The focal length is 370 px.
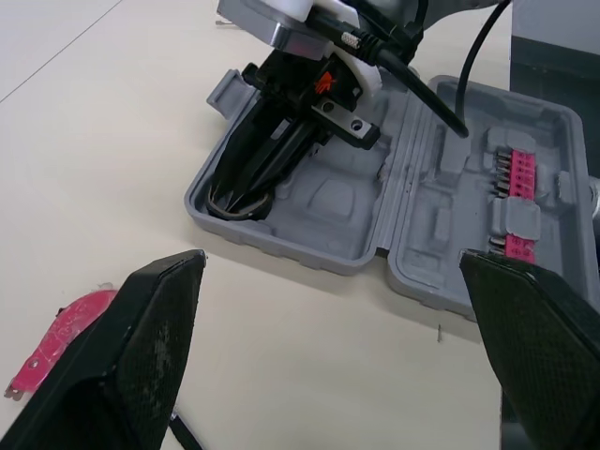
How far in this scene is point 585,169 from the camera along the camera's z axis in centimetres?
25.8

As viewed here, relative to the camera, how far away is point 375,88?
0.672 feet

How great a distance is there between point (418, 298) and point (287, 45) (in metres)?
0.150

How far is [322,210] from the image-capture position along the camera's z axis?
243mm

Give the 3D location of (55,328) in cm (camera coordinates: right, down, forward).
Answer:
(-12.5, 5.2, 18.7)

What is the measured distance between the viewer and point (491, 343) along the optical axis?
0.086 meters

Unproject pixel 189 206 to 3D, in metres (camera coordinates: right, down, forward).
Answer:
(-0.067, -0.012, 0.221)

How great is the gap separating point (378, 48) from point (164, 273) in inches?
4.58

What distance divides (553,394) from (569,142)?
27.6 centimetres

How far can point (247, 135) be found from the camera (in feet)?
0.728

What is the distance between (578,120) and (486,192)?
4.16 inches

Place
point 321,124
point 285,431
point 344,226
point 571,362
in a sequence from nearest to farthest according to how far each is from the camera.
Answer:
point 571,362 < point 285,431 < point 321,124 < point 344,226

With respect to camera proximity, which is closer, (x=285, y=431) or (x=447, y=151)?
(x=285, y=431)

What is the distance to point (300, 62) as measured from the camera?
0.194m

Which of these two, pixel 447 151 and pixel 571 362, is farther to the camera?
pixel 447 151

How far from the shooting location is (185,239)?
9.16 inches

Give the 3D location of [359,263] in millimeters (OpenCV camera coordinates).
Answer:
(32, 21, 209)

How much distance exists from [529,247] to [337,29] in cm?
17.4

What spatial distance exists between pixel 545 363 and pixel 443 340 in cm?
15.1

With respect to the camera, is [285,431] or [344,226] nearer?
[285,431]

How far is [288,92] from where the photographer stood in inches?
7.73

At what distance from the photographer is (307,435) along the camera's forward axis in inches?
7.08

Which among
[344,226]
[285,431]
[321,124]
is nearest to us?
[285,431]
